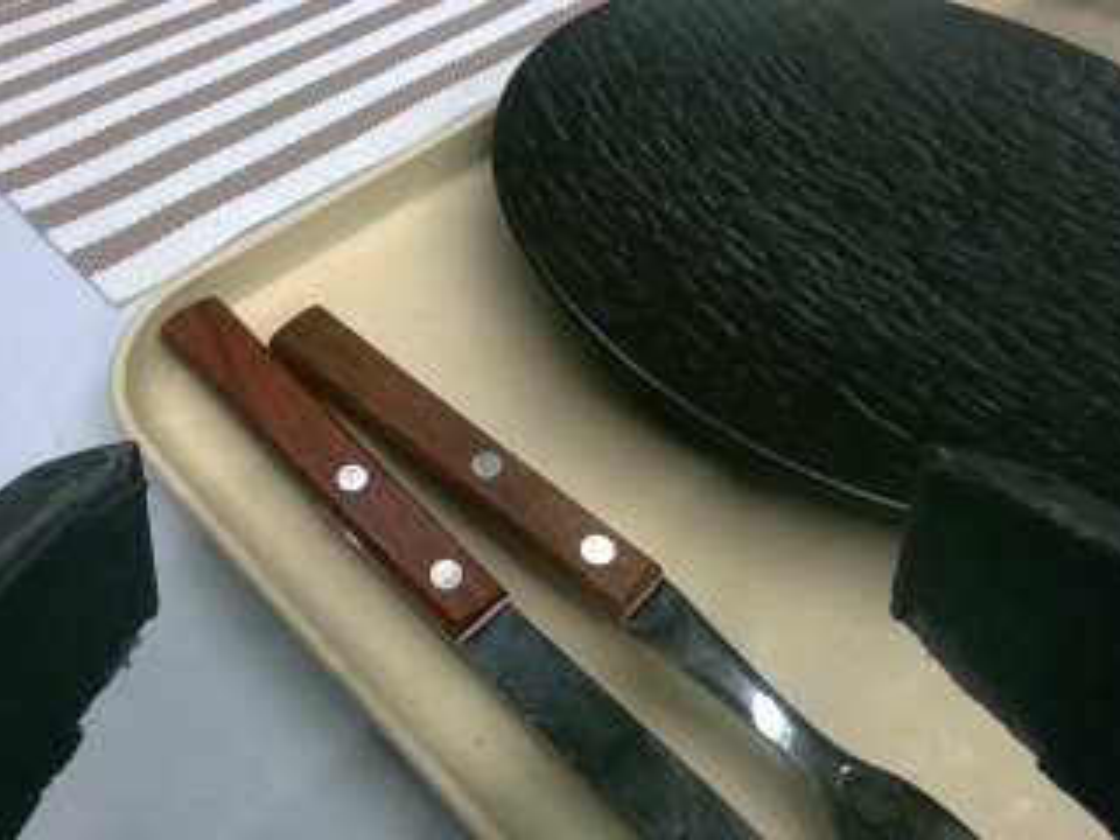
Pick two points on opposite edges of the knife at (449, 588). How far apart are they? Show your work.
True span ≈ 1.3 cm
Edges: (425, 614), (474, 564)
Span in pixels = √((474 - 425)² + (614 - 564)²) = 70 px
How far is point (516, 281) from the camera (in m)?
0.199
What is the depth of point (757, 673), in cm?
13.5
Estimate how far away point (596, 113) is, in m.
0.215
